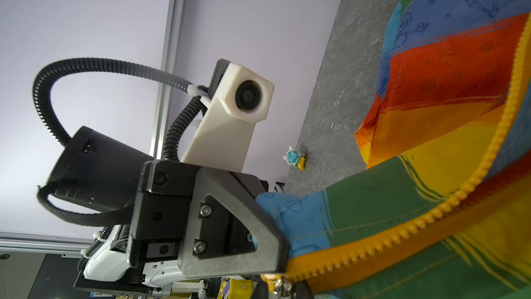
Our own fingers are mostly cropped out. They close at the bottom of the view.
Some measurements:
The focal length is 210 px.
Q: Going by the picture from the wrist, should the gripper shift up or shift down to point at the zipper teeth?
A: Up.
Q: How much left-right adjustment before the fingers are lined up with the zipper teeth, in centimetres?
A: Right 4.2 cm.
